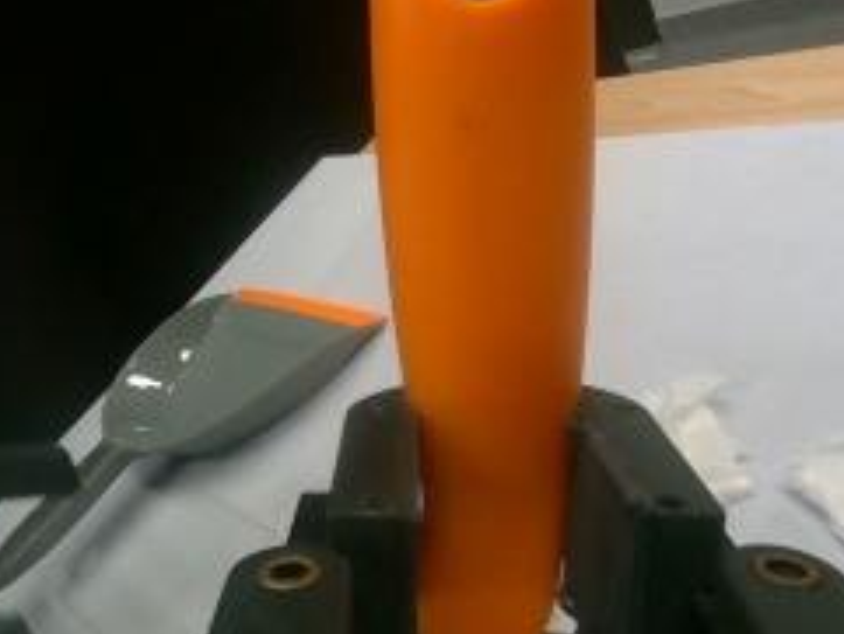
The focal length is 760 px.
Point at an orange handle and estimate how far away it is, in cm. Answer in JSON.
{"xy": [481, 54], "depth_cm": 7.7}
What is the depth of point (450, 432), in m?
0.09
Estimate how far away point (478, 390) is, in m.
0.09
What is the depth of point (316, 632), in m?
0.06
